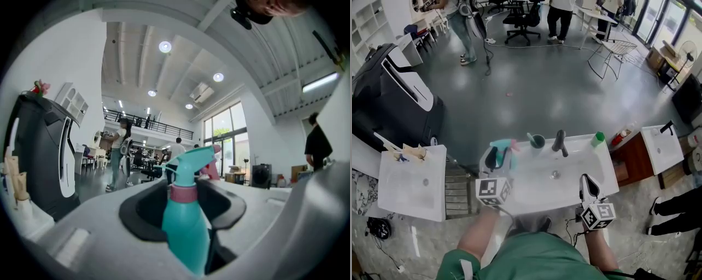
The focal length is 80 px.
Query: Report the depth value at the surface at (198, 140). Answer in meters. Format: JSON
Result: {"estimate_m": 6.16}
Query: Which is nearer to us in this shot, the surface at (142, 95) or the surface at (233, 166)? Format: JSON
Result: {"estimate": "surface at (233, 166)"}
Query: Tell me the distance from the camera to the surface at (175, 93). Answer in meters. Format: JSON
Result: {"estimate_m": 5.74}
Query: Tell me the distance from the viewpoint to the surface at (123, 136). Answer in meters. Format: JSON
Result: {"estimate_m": 1.56}
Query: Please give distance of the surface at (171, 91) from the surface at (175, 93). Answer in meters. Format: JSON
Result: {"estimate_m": 0.37}
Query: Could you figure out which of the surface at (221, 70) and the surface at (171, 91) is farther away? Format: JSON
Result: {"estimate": "surface at (171, 91)"}
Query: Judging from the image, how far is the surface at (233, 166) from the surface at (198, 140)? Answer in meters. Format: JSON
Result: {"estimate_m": 3.31}
